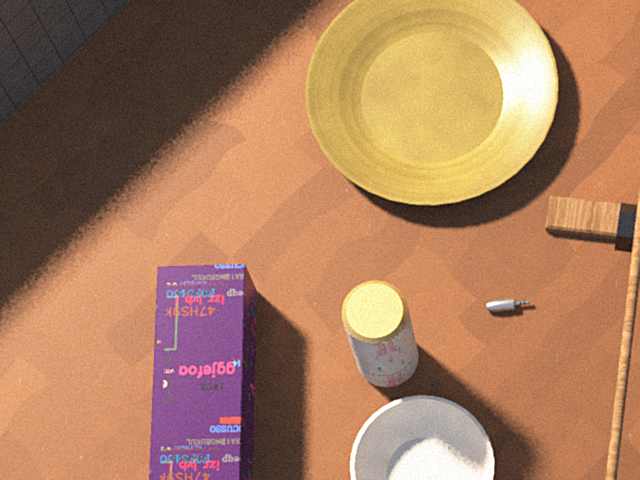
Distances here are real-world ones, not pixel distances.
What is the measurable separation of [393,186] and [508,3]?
0.201 meters

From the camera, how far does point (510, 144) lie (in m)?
1.693

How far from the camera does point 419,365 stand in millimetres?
1646

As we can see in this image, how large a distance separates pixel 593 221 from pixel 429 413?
0.728ft

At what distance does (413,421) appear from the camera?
1.616 meters

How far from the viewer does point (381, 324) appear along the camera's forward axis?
152.2 cm

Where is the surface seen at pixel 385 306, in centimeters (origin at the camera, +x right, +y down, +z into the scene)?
(5.2, 5.3, 152.7)

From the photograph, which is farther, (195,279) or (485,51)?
(485,51)

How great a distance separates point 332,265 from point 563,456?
0.858 ft

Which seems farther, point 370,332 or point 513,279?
point 513,279

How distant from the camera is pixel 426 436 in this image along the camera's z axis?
1.620 metres

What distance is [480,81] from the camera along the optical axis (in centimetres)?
172.7

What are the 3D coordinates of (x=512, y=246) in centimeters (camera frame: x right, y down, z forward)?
(16.7, 0.6, 167.4)

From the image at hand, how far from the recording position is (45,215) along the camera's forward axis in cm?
173.4

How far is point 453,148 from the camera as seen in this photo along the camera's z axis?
5.602ft

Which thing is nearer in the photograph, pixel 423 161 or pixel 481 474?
pixel 481 474

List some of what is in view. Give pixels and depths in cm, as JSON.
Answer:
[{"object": "nut", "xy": [626, 227], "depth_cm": 144.7}, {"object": "plate", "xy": [431, 96], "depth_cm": 172.7}]

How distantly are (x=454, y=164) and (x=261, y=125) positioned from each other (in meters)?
0.180
